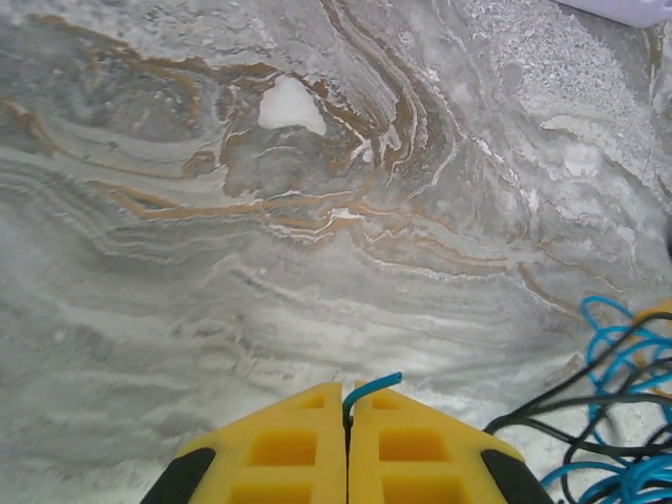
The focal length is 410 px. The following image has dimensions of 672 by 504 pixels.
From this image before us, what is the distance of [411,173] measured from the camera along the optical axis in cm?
14.4

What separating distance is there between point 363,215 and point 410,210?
0.018 m

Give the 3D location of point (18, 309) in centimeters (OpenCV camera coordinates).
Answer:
(-7.8, 1.4, 9.8)

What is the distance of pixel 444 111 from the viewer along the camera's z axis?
0.152 m

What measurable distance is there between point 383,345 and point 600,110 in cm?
15.1

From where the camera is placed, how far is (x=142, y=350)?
0.355 ft

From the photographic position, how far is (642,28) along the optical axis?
0.203 m

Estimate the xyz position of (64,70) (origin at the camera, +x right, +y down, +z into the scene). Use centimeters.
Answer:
(-7.1, -4.7, 10.4)

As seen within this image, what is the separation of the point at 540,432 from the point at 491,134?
11.9cm

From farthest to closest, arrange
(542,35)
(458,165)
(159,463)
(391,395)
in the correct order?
1. (542,35)
2. (458,165)
3. (159,463)
4. (391,395)

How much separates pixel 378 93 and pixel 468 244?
63 millimetres

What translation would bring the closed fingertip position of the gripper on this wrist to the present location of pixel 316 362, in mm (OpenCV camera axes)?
(-9, -1, 34)

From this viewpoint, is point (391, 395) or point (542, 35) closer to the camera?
point (391, 395)

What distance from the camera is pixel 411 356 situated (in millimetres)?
140

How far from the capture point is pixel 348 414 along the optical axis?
7.6 cm

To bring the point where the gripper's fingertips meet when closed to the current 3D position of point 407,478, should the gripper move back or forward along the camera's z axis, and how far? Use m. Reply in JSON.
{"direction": "back", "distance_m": 0.035}

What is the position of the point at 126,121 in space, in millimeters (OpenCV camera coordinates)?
(-58, -35, 110)

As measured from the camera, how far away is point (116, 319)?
106mm

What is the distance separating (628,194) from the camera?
0.192 meters

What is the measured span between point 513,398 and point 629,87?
159mm

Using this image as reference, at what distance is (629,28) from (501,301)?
0.156 m

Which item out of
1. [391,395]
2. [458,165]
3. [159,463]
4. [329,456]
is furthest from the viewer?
[458,165]

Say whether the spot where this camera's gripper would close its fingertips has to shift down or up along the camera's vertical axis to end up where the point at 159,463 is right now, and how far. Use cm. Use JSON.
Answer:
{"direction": "down", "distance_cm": 2.1}

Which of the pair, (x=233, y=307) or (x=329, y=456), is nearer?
(x=329, y=456)

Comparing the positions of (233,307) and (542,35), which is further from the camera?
(542,35)

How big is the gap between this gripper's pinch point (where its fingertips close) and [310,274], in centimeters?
4.6

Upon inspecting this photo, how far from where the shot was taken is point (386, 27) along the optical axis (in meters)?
0.144
